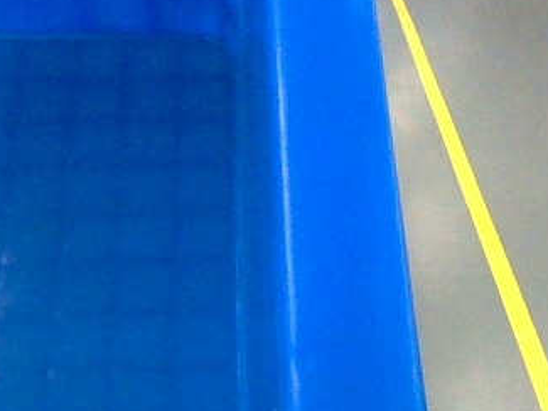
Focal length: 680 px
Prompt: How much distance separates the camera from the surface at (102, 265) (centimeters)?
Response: 24.6 centimeters

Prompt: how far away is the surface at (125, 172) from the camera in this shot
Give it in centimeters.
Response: 26.3 centimeters

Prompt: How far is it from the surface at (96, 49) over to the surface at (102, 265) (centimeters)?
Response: 9.5 centimeters

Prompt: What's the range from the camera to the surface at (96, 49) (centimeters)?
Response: 28.7 centimeters

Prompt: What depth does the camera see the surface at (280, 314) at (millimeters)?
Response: 76 millimeters

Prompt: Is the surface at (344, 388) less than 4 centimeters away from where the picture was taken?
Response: nope

